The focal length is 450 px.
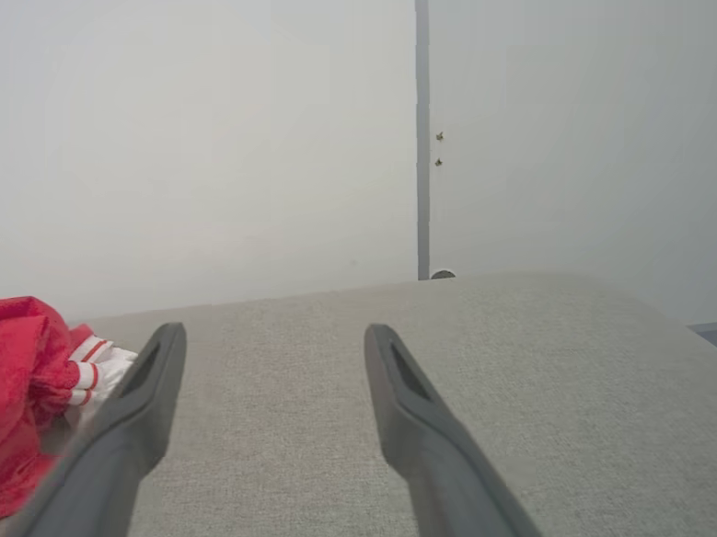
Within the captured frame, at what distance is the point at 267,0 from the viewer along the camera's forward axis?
552 millimetres

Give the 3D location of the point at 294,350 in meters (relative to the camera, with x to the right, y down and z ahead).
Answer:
(-0.055, 0.072, 0.391)

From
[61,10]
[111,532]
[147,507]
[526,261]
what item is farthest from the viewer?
[526,261]

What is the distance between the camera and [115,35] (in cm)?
52.6

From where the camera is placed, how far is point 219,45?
0.559 metres

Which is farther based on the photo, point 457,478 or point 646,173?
point 646,173

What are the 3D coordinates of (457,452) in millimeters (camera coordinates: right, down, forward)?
(16, 31, 80)

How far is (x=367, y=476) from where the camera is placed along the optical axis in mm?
275

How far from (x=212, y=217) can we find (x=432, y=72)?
0.390m

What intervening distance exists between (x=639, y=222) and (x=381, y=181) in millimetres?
485

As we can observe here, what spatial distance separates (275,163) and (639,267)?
0.685 m

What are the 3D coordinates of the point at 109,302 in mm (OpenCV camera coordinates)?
(-387, 56, 658)

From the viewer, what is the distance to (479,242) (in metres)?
0.831

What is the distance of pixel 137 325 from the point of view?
45.6 cm

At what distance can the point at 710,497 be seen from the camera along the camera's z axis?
27.4cm

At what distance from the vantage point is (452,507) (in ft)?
0.239

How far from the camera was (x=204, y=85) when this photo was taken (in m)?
0.572

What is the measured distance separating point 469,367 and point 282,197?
386 millimetres

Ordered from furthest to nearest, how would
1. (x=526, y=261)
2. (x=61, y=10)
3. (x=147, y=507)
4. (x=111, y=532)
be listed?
(x=526, y=261), (x=61, y=10), (x=147, y=507), (x=111, y=532)

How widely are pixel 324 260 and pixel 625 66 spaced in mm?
538

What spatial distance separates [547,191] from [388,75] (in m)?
0.355

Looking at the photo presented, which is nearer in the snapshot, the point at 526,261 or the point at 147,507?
the point at 147,507

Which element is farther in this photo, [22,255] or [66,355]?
[22,255]
